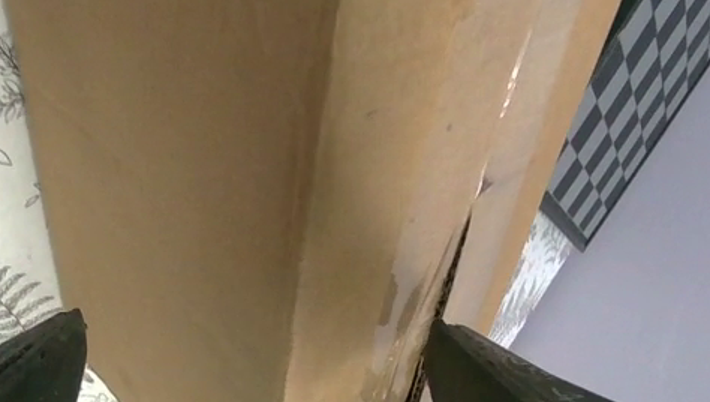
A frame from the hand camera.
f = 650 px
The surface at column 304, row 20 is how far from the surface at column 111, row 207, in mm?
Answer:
about 91 mm
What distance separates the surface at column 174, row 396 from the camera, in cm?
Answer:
about 17.1 cm
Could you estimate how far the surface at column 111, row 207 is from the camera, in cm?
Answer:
about 15.8 cm
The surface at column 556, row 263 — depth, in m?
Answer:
about 0.781 m
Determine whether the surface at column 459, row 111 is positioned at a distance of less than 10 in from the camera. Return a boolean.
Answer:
true
